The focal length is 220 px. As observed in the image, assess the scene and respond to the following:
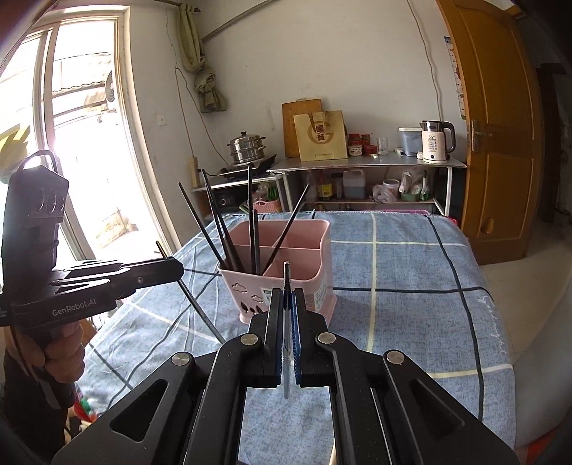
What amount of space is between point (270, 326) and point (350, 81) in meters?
1.679

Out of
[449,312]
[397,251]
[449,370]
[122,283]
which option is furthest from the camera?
[397,251]

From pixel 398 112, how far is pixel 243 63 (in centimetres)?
126.7

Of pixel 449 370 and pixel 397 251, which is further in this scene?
pixel 397 251

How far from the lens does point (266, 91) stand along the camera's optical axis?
1435 millimetres

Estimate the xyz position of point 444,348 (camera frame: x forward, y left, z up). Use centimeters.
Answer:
(20.8, -21.2, -14.4)

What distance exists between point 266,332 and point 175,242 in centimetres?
162.6

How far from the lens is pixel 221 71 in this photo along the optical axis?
141.2 centimetres

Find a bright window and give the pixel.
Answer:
(82,136)

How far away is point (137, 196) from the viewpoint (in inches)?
52.85

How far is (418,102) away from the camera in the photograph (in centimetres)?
110.1

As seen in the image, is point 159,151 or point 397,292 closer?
point 397,292

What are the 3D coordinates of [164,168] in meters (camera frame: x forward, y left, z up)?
(1.289, 0.823, 0.489)

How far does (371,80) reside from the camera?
115.0 centimetres

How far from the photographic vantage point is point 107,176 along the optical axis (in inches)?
111.65

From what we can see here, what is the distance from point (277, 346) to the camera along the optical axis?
7.8cm

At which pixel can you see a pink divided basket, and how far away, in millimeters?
[323, 283], 274 millimeters

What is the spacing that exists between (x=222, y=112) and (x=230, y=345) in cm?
199.0

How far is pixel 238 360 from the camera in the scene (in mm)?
66

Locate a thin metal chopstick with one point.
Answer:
(196, 305)
